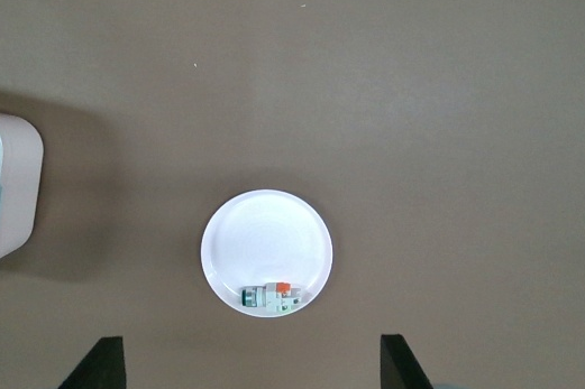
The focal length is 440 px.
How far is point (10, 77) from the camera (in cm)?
61.0
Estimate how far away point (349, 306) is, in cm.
63.1
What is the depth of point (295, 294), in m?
0.612
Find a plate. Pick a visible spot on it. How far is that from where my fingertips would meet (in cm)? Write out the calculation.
Where the fingertips would meet: at (252, 342), depth ≈ 16.4 cm
Plate: at (264, 238), depth ≈ 61.6 cm
Ahead = object depth - fingertip depth = 61.6 - 16.4 = 45.2 cm
Right of the fingertips ≈ -1.3 cm
Down from the fingertips ≈ 1.6 cm
Total distance = √(ahead² + right² + down²) = √(45.2² + (-1.3)² + 1.6²) = 45.2 cm
